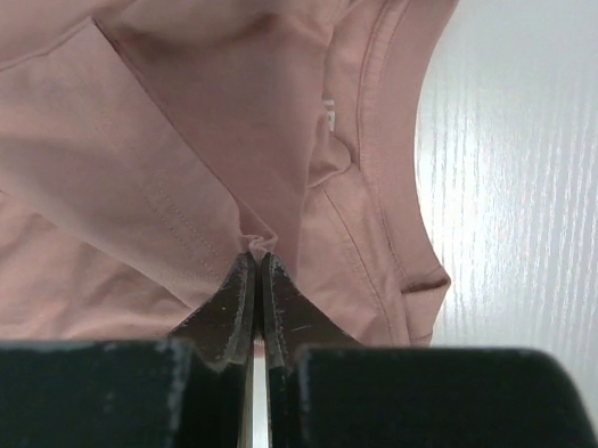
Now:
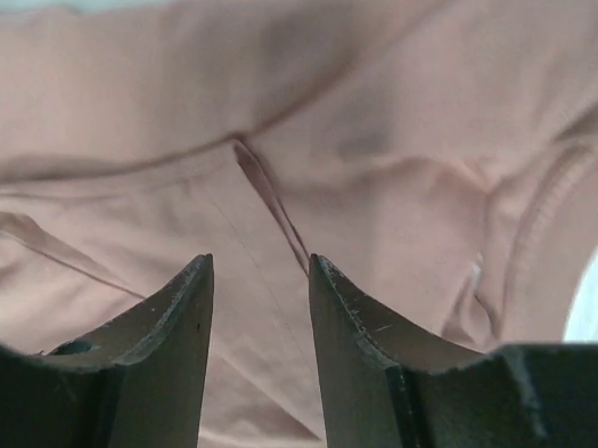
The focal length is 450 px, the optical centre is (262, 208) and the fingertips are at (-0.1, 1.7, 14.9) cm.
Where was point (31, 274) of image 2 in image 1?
out of view
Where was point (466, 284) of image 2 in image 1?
[322, 123]
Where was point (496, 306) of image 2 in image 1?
[352, 140]
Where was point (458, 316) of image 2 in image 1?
[322, 151]
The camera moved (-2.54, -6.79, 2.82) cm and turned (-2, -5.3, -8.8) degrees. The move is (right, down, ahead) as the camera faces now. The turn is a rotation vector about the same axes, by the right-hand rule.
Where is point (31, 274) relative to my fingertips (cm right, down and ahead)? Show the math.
Match in image 1: out of view, so can't triangulate
Depth by eye ≈ 22.3 cm
Right of the camera = (x − centre x) × depth ÷ focal length = (31 − 262) × 22.3 ÷ 450 = -11.4 cm
Down from the camera = (y − centre y) × depth ÷ focal length = (274 − 208) × 22.3 ÷ 450 = 3.3 cm
From the fingertips = (right, down, depth) − fingertips = (-11.4, 3.3, 22.3) − (-0.1, 1.7, 14.9) = (-11.3, 1.6, 7.4) cm
Is that point where the fingertips would close? no
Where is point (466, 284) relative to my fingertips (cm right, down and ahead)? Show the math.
Match in image 1: (322, 123)
Lens distortion: small
Corrected for the turn = (322, 123) rotated by (2, 5.3, 8.8) degrees = (379, 119)
Disparity in y = 119 − 284 = -165 px
Pixels from centre = 119 − 208 = -89 px
Depth = (focal length × move down − pixels from centre × move ahead) ÷ disparity = (450 × (-6.79) − (-89) × 2.82) ÷ (-165) = (-3055.5 − (-250.98)) ÷ (-165) = -2804.52 ÷ (-165) = 17.0 cm
Right of the camera = (x − centre x) × depth ÷ focal length = (466 − 262) × 17.0 ÷ 450 = 7.7 cm
Down from the camera = (y − centre y) × depth ÷ focal length = (284 − 208) × 17.0 ÷ 450 = 2.9 cm
From the fingertips = (right, down, depth) − fingertips = (7.7, 2.9, 17.0) − (-0.1, 1.7, 14.9) = (7.8, 1.2, 2.1) cm
Is that point where the fingertips would close? no
